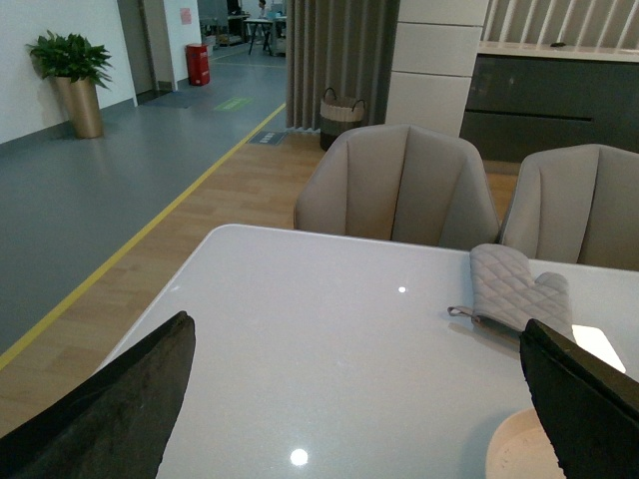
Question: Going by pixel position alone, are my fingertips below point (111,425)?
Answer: no

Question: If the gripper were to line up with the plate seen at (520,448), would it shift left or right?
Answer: right

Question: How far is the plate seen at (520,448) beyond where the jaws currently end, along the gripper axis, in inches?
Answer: 7

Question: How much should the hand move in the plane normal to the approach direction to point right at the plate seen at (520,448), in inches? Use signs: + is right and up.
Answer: 8, -13

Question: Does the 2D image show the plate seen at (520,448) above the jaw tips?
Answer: no

